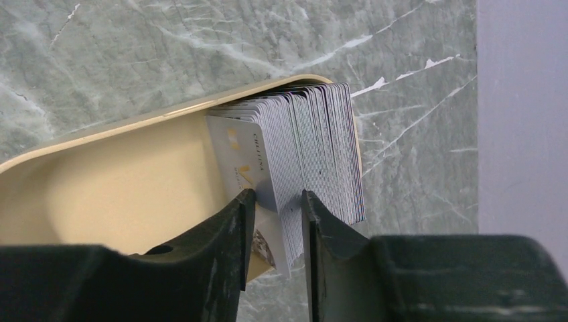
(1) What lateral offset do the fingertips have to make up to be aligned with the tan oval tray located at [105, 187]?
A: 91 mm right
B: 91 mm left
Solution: B
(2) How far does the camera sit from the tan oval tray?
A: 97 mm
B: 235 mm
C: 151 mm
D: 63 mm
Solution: C
